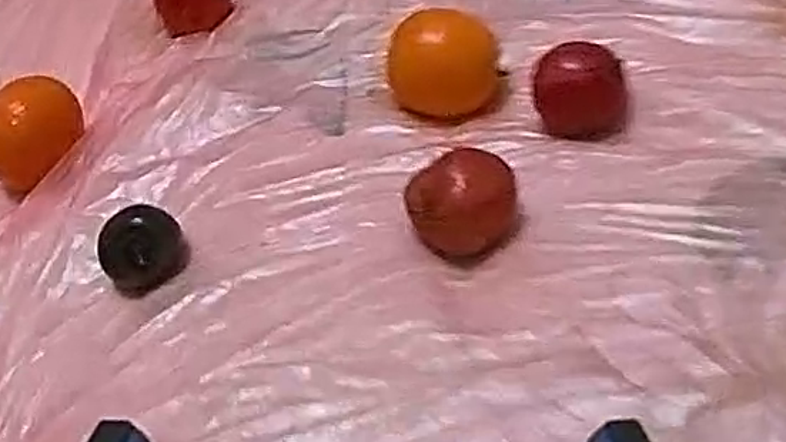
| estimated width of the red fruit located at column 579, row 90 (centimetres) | 3 |
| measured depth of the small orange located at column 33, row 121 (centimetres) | 32 |
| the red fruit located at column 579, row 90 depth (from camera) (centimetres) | 28 |
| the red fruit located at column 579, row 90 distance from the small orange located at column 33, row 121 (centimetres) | 20 |
